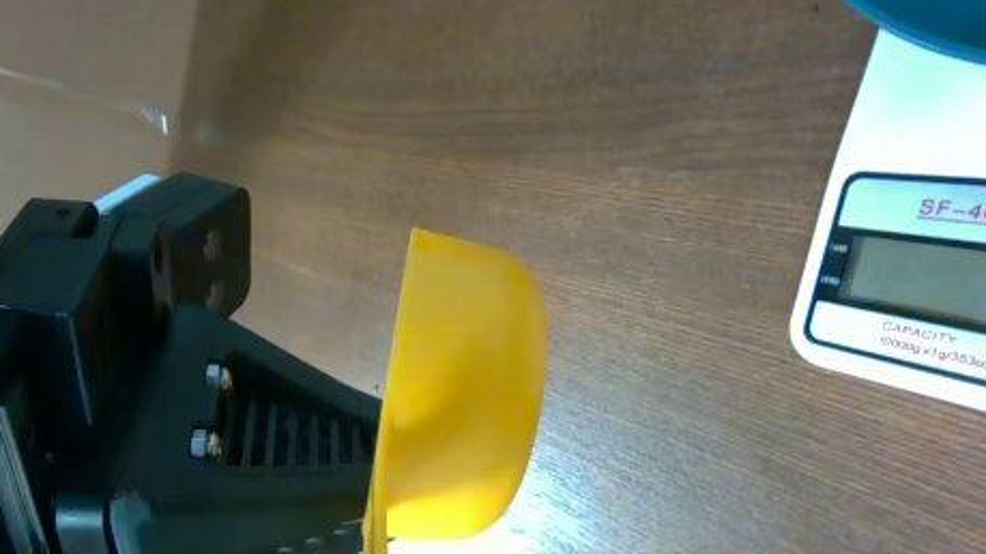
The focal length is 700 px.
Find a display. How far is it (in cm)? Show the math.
Position in the image: (980, 288)
Opposite edges: (948, 319), (960, 247)
Apparent span = sqrt((960 - 948)**2 + (319 - 247)**2) = 73 px
True span ~ 2.1 cm
Distance from the camera = focal length * true span / apparent span = 700 * 2.1 / 73 = 20.1 cm
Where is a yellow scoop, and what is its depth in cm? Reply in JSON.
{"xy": [465, 370], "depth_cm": 12.7}
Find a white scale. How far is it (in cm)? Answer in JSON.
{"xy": [944, 310], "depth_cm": 20.3}
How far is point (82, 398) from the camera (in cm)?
12.8
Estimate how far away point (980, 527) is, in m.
0.206
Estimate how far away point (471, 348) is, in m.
0.128
